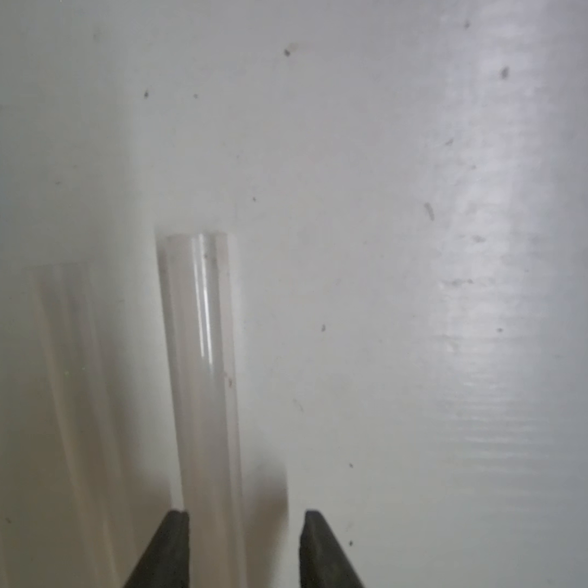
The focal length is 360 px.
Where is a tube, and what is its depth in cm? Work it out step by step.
Pixel: (193, 256)
Edges: (177, 445), (238, 441)
Apparent span = √((238 − 177)² + (445 − 441)²) = 61 px
True span ≈ 1.8 cm
Distance from the camera = focal length × true span / apparent span = 360 × 1.8 / 61 = 10.6 cm
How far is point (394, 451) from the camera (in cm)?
10.2
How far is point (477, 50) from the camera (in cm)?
8.1
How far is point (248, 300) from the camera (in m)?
0.099
